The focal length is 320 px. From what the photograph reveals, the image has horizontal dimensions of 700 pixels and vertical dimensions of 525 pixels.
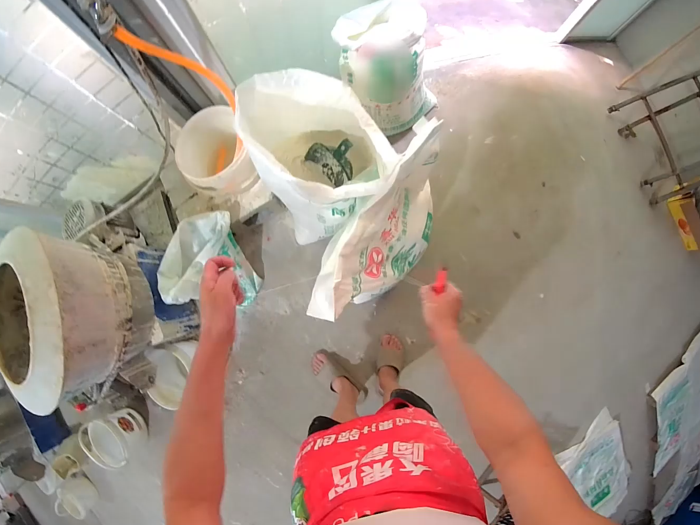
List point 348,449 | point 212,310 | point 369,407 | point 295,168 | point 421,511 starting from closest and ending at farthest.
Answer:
point 421,511, point 212,310, point 348,449, point 295,168, point 369,407

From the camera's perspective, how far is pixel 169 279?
101.6 cm

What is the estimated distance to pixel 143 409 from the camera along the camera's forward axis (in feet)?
4.436

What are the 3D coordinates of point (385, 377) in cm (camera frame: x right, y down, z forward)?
(13.8, 44.9, 119.9)

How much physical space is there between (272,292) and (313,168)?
23.28 inches

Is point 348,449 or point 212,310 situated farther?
point 348,449

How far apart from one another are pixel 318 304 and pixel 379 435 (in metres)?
0.321

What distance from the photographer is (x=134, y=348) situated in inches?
33.81

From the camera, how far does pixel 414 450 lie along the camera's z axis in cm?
53.6

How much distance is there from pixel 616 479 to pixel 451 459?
2138 mm

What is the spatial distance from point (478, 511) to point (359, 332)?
1.022 m

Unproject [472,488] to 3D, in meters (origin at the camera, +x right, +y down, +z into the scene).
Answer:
(0.205, 0.383, 0.421)

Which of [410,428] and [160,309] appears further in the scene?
[160,309]

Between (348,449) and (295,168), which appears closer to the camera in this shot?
(348,449)

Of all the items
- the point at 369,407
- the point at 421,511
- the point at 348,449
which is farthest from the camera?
the point at 369,407

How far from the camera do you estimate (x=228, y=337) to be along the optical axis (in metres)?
0.409

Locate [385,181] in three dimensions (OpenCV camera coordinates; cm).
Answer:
(6.9, -15.9, 61.3)

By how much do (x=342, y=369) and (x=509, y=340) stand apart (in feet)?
2.467

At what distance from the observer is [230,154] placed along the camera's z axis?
113.4cm

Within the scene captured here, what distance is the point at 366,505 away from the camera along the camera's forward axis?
1.220ft

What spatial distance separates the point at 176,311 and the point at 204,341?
83.6cm

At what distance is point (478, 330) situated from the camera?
1.307 m

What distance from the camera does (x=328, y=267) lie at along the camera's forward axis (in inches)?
23.49
